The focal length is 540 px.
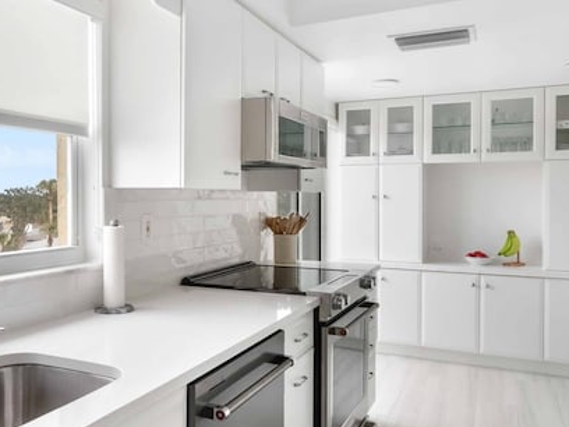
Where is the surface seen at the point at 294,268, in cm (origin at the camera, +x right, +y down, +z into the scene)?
(5, 31, 303)

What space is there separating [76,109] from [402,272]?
332cm

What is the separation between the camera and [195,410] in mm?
1366

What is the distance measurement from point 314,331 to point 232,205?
1112mm

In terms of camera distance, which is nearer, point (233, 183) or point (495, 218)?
point (233, 183)

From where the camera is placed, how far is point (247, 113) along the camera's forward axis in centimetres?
248

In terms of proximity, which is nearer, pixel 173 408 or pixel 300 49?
pixel 173 408

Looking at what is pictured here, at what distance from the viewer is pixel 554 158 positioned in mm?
4312

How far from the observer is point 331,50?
3149mm

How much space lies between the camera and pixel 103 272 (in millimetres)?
1980

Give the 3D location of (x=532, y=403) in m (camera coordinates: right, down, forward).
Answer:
(1.59, 1.23, 3.71)

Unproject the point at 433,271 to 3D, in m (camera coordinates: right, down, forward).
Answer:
(1.19, 0.47, 4.53)

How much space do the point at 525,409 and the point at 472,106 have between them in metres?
2.28

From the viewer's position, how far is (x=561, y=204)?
4300 millimetres

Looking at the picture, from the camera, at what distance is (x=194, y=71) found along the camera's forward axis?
208 cm

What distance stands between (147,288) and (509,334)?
3.15 meters

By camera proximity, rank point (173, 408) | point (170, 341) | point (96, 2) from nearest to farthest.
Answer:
point (173, 408), point (170, 341), point (96, 2)

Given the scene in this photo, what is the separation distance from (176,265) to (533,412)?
250 centimetres

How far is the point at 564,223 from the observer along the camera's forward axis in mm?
4298

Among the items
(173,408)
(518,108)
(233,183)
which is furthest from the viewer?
(518,108)

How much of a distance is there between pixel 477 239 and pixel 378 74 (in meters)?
1.93

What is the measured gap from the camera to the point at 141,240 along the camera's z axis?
7.53 ft
